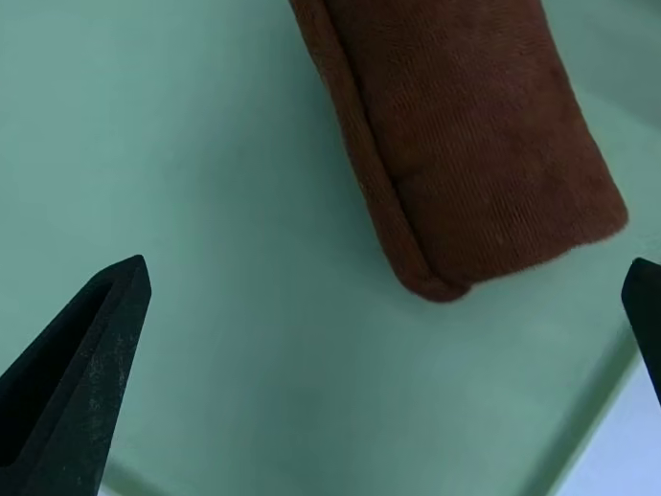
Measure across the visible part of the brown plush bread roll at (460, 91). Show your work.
Real span ≈ 6.8 cm
Edges: (344, 138), (557, 53)
Span in pixels = sqrt((557 - 344)^2 + (138 - 53)^2) = 229 px
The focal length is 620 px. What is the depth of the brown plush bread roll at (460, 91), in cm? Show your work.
Distance from the camera = focal length * real span / span in pixels = 620 * 6.8 / 229 = 18.4 cm
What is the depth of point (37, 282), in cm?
25.2
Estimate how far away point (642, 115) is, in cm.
23.3
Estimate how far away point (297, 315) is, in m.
0.24
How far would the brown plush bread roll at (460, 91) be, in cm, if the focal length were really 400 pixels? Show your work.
Distance from the camera = focal length * real span / span in pixels = 400 * 6.8 / 229 = 11.9 cm
